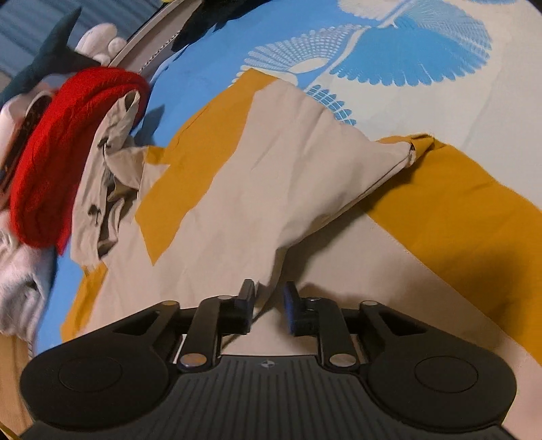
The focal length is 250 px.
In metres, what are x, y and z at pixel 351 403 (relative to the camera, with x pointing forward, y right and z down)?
(0.042, 0.017, 0.037)

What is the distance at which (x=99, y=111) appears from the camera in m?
0.472

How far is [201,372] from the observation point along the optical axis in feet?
0.172

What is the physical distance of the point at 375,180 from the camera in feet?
0.499

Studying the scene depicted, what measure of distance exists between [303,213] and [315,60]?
24.7 centimetres

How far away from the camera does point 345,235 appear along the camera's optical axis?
0.177 meters

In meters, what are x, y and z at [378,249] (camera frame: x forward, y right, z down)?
(0.161, 0.075, 0.015)

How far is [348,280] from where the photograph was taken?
0.542 ft

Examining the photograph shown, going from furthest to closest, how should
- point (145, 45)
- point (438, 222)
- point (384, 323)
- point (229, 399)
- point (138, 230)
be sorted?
point (145, 45) → point (138, 230) → point (438, 222) → point (384, 323) → point (229, 399)

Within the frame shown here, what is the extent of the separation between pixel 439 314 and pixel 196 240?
0.206 meters

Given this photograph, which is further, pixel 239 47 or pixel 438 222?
pixel 239 47

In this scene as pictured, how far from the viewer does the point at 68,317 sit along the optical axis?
1.176 ft

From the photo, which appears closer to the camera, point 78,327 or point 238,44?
point 78,327

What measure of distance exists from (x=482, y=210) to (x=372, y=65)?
204 mm

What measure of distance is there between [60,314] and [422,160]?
0.822m

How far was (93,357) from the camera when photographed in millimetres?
48

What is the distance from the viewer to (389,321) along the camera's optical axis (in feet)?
0.254

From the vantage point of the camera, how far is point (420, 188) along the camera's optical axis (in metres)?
0.154

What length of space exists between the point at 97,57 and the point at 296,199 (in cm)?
120.0

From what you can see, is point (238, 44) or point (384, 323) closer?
point (384, 323)

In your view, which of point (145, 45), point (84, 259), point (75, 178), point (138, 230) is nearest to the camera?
point (138, 230)

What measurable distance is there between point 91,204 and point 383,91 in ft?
1.616

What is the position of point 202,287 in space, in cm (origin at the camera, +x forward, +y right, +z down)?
(21.0, -5.7, 5.2)
